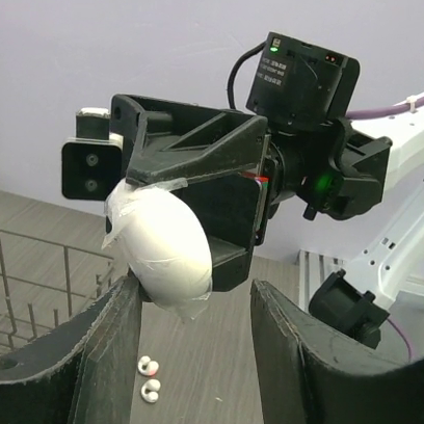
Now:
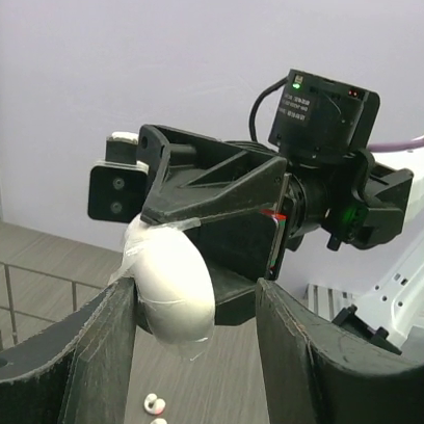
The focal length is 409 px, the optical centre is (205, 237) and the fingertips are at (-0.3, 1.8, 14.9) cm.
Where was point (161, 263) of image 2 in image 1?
[154, 222]
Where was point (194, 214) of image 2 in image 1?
[181, 174]
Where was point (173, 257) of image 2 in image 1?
[165, 215]
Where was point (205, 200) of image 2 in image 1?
[190, 159]
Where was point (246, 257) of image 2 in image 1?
[231, 222]
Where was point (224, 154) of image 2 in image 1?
[203, 118]
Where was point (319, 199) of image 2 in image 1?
[296, 166]
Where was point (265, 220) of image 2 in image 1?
[248, 183]
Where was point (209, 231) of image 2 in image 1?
[193, 196]
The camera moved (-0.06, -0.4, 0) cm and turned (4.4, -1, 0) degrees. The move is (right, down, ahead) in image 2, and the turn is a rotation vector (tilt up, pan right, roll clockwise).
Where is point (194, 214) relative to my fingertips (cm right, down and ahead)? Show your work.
In image 1: (181, 174)
Lens distortion: small
Corrected for the turn = (181, 174) rotated by (-4.4, 1, 0) degrees = (188, 206)
Shift in y = 206 - 214 = -8 px, too small to triangulate
Estimated depth: about 15.8 cm
Right of the camera = (x - centre x) * depth / focal length = (194 - 205) * 15.8 / 409 = -0.4 cm
Down from the camera = (y - centre y) * depth / focal length = (214 - 237) * 15.8 / 409 = -0.9 cm
From the fingertips = (right, down, depth) - fingertips = (-0.4, -0.9, 15.8) - (-0.3, 1.8, 14.9) = (-0.1, -2.7, 0.9) cm
If I closed now, would that point be between the fingertips? no
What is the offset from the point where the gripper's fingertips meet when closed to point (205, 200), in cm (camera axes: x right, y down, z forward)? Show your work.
In image 1: (190, 159)
Lens distortion: too large to triangulate
Estimated depth: about 16.4 cm
Right of the camera = (x - centre x) * depth / focal length = (205 - 205) * 16.4 / 409 = 0.0 cm
Down from the camera = (y - centre y) * depth / focal length = (200 - 237) * 16.4 / 409 = -1.5 cm
From the fingertips = (right, down, depth) - fingertips = (0.0, -1.5, 16.4) - (-0.3, 1.8, 14.9) = (0.3, -3.3, 1.5) cm
If I closed now, would that point be between the fingertips? no
